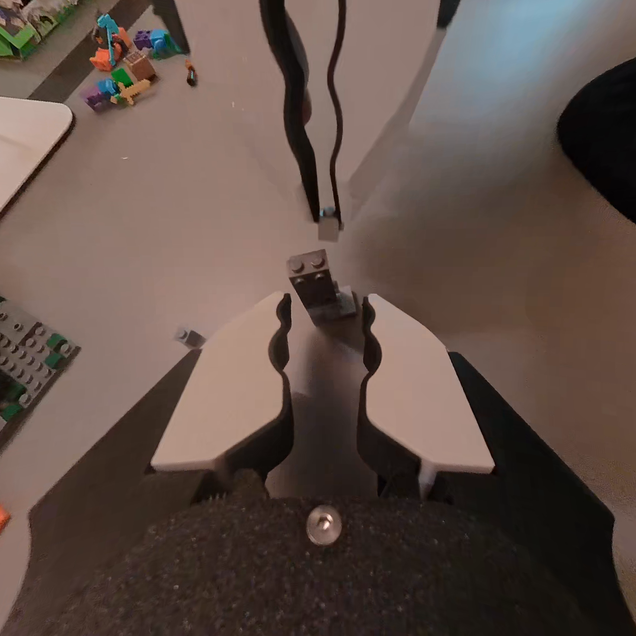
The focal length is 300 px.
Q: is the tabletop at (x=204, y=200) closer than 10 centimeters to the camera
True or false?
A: False
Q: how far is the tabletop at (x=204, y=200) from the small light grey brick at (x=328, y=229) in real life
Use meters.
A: Around 0.139 meters.
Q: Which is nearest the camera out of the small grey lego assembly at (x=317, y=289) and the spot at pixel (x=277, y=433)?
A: That's the spot at pixel (x=277, y=433).
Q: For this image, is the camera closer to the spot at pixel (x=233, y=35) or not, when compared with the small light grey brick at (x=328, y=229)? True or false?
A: True
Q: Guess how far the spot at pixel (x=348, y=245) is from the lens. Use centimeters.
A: The camera is 18.1 centimeters from the spot at pixel (x=348, y=245).
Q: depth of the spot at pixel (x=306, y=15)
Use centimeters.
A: Its depth is about 27.3 centimeters.
